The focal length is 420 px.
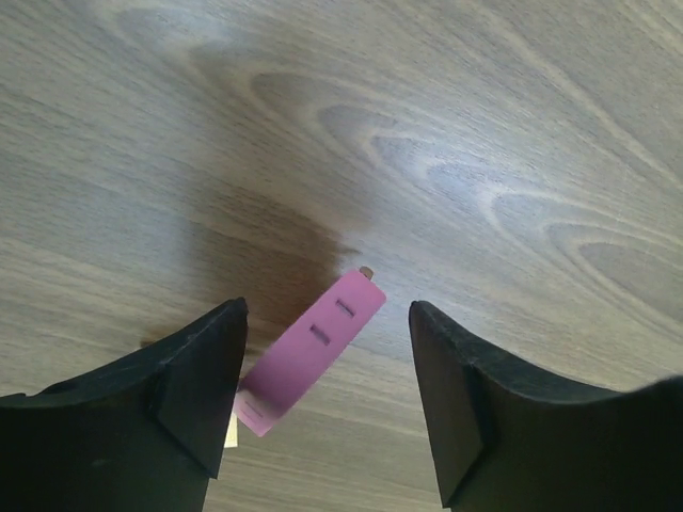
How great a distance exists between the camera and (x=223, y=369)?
0.124m

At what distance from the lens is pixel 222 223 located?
0.165m

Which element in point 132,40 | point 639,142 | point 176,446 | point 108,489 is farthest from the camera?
point 639,142

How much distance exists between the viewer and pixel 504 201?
18.6cm

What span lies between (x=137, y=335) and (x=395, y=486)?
172mm

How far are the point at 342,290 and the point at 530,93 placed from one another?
11.3 cm

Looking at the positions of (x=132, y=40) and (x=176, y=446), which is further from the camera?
(x=132, y=40)

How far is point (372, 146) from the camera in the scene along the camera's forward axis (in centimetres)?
16.5

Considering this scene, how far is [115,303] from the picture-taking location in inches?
6.65

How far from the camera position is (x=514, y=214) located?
19.0cm

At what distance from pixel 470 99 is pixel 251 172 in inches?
3.58

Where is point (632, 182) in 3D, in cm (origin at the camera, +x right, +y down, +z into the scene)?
(13.6, -3.8, 19.6)

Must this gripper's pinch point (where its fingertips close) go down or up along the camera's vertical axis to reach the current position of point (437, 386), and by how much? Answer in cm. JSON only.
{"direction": "down", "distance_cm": 1.7}

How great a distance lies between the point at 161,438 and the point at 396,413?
16.1 centimetres

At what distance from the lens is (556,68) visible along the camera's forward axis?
167mm

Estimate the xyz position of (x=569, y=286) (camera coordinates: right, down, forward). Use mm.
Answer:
(115, 13, 213)

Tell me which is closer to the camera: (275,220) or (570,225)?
(275,220)

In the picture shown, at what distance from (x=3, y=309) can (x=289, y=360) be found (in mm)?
120

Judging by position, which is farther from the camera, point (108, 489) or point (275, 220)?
point (275, 220)

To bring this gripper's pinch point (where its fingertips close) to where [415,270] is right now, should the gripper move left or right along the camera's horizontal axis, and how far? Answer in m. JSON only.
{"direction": "right", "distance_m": 0.038}

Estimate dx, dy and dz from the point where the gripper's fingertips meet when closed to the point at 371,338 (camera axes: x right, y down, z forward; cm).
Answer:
(1.9, 2.1, 5.1)

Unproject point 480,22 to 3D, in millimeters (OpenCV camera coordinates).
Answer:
(51, -89, 155)

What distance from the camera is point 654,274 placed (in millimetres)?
222

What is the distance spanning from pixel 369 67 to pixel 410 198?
0.054 metres

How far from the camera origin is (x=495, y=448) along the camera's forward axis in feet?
0.228

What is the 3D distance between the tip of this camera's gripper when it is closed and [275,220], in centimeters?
4.4

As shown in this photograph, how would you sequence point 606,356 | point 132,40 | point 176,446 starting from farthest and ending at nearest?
point 606,356 > point 132,40 > point 176,446
